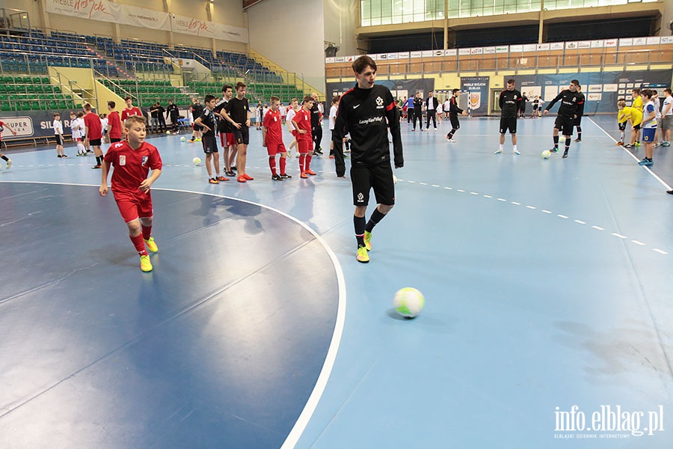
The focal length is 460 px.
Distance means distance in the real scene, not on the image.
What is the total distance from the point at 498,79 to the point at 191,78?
23.1 m

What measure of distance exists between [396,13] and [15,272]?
148 ft

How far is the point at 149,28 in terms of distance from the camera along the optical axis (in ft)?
118

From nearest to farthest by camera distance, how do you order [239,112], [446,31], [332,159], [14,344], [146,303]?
[14,344], [146,303], [239,112], [332,159], [446,31]

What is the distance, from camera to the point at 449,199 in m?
8.30

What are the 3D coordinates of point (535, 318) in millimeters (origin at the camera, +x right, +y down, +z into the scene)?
(1702, 805, 3916)

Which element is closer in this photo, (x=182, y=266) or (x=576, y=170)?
(x=182, y=266)

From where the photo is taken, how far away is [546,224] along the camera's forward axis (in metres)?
6.54

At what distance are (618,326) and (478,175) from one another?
707 cm

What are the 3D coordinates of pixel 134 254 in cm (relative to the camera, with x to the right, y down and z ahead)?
(-261, 39, 591)

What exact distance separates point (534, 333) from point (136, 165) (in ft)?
15.2

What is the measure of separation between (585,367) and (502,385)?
26.6 inches

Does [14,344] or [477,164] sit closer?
[14,344]

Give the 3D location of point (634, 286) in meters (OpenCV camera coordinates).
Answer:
(2.90, 0.61, 4.44)

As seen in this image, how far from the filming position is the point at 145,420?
9.35ft

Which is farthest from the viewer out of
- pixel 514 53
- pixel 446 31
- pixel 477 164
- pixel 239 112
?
pixel 446 31

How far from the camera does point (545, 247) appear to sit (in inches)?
222

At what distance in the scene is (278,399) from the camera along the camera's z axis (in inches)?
118

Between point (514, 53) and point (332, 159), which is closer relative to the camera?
point (332, 159)

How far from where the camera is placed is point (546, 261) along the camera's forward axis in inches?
204

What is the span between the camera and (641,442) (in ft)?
8.35

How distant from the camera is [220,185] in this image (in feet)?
34.0

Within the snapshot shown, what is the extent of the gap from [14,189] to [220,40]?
35.8 metres
